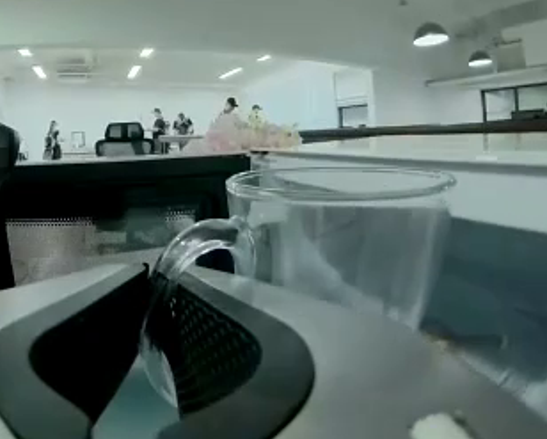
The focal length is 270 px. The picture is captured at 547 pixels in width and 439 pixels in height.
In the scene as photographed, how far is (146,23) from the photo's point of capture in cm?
233.5

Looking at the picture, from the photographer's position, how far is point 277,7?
3.26 metres

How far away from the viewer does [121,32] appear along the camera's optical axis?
220.5cm

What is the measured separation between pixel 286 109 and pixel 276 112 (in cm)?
27.2

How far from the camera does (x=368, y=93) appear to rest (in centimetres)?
530.6

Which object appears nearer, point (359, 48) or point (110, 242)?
point (110, 242)

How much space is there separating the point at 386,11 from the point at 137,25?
4844 millimetres

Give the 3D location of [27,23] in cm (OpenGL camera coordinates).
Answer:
(-249.9, 201.1, -151.4)

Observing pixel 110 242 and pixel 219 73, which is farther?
pixel 219 73

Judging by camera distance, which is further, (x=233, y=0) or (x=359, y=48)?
(x=359, y=48)

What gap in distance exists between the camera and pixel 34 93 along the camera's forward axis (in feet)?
11.22

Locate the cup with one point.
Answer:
(356, 237)

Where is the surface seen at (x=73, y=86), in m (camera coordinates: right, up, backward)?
(-3.851, 2.538, -3.862)

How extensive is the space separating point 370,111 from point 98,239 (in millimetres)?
5987

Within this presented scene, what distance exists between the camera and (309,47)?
150.40 inches

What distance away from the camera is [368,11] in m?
4.29

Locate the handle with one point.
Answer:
(182, 255)

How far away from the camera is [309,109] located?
19.378 feet

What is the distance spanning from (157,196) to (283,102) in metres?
5.86
